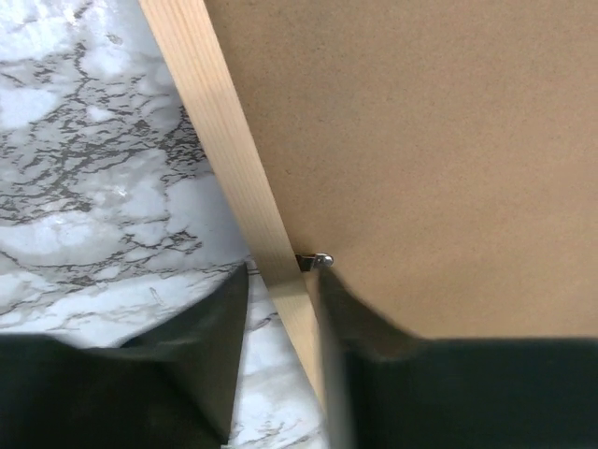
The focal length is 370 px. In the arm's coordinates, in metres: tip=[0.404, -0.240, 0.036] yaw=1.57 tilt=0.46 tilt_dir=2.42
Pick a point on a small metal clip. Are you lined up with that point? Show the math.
Small metal clip: at (308, 262)
Going straight down, the gripper lands at: (285, 275)
Gap right in the picture ≈ 0.009 m
Gap up in the picture ≈ 0.004 m
Picture right, in the arm's axes = (cos(yaw), sin(yaw)) = (cos(1.57), sin(1.57)) = (0.001, 1.000)
Picture up, in the arm's axes = (-sin(yaw), cos(yaw)) = (-1.000, 0.001)
Move = gap right × picture right + gap up × picture up = 0.009 × (0.001, 1.000) + 0.004 × (-1.000, 0.001) = (-0.004, 0.009) m
Goal = tip + move = (0.404, -0.240) + (-0.004, 0.009) = (0.400, -0.231) m
Distance to move = √((-0.004)² + 0.009²) = 0.010 m
Lined up (within 0.02 m)? 0.010 < 0.02, so yes
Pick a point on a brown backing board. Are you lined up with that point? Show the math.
Brown backing board: at (424, 128)
Going straight down, the gripper lands at: (285, 275)
Gap right in the picture ≈ 0.057 m
Gap up in the picture ≈ 0.054 m
Picture right, in the arm's axes = (cos(yaw), sin(yaw)) = (cos(1.57), sin(1.57)) = (0.001, 1.000)
Picture up, in the arm's axes = (-sin(yaw), cos(yaw)) = (-1.000, 0.001)
Move = gap right × picture right + gap up × picture up = 0.057 × (0.001, 1.000) + 0.054 × (-1.000, 0.001) = (-0.054, 0.057) m
Goal = tip + move = (0.404, -0.240) + (-0.054, 0.057) = (0.350, -0.183) m
Distance to move = √((-0.054)² + 0.057²) = 0.079 m
Lined up (within 0.02 m)? 0.079 ≥ 0.02, so no
